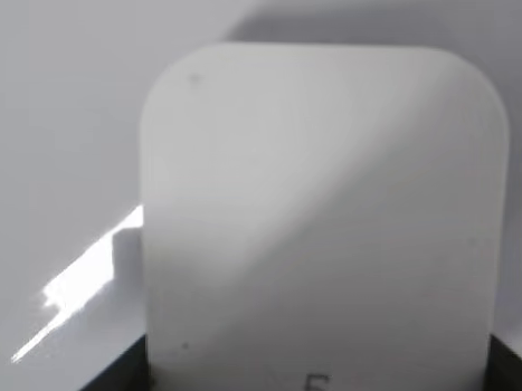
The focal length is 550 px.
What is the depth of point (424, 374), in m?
0.098
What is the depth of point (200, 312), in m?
0.097
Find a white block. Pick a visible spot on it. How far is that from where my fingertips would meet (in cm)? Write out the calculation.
Where the fingertips would meet: at (312, 362), depth ≈ 12.1 cm
White block: at (321, 280), depth ≈ 9.5 cm
Forward = object depth − fingertip depth = 9.5 − 12.1 = -2.6 cm
Right of the fingertips ≈ 0.2 cm
Down from the fingertips ≈ -2.0 cm
Straight-line distance = √(forward² + right² + down²) = √((-2.6)² + 0.2² + (-2.0)²) = 3.3 cm
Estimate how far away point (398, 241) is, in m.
0.094
